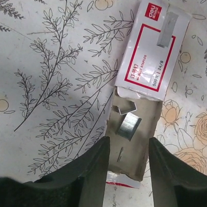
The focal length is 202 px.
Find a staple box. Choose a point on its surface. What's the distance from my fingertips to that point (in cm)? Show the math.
Where the fingertips would meet: pixel (128, 140), depth ≈ 14.9 cm
Staple box: pixel (148, 53), depth ≈ 14.5 cm
Forward = object depth - fingertip depth = 14.5 - 14.9 = -0.4 cm
Right of the fingertips ≈ 1.5 cm
Down from the fingertips ≈ -6.3 cm
Distance = √(forward² + right² + down²) = √((-0.4)² + 1.5² + (-6.3)²) = 6.5 cm
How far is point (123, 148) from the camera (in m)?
0.162
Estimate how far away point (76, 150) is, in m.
0.155
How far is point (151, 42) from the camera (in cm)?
14.4
